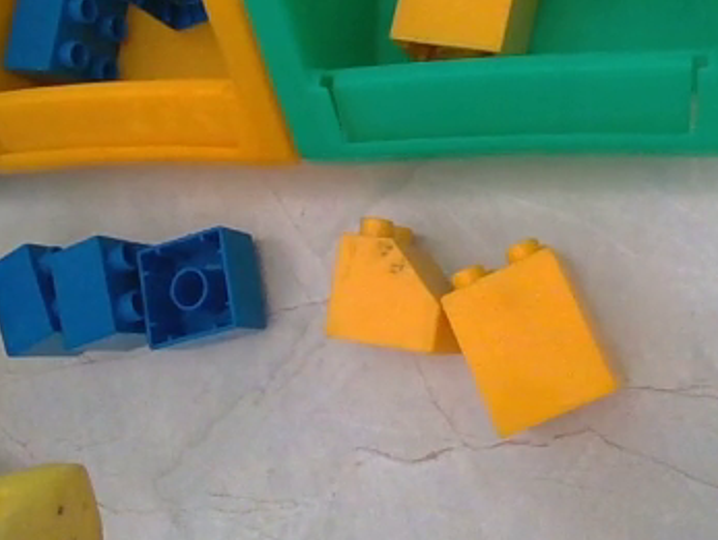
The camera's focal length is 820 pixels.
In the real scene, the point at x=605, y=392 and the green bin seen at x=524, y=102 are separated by 7.3 centimetres, point to point.
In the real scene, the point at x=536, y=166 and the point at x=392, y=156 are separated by 4.6 centimetres, point to point.
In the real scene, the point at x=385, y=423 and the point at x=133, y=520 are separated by 9.4 centimetres, point to point.
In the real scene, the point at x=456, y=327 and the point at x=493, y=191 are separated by 5.2 centimetres, point to point.
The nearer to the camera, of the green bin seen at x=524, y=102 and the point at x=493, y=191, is the green bin seen at x=524, y=102.
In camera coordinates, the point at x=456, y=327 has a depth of 20.8 centimetres.
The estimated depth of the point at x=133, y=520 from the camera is 27.7 centimetres.
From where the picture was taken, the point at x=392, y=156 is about 21.9 centimetres away.
